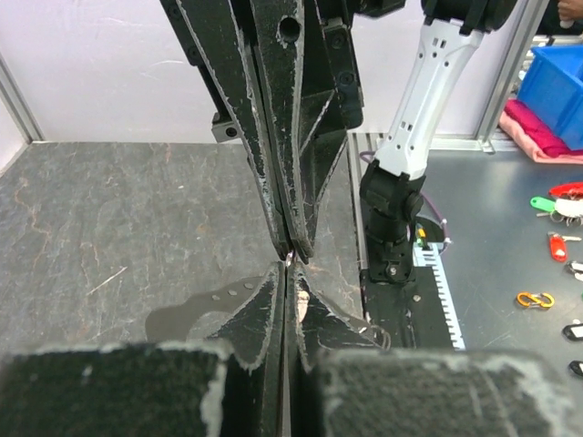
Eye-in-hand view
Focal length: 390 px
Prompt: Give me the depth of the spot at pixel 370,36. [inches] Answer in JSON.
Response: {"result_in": 28.8}

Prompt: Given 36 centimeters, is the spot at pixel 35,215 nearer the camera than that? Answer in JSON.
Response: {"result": false}

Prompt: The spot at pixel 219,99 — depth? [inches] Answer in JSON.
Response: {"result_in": 7.6}

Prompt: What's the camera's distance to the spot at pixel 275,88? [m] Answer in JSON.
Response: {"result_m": 0.140}

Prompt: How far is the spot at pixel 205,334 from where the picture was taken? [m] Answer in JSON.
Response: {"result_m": 0.540}

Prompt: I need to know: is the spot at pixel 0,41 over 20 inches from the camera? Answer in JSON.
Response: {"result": true}

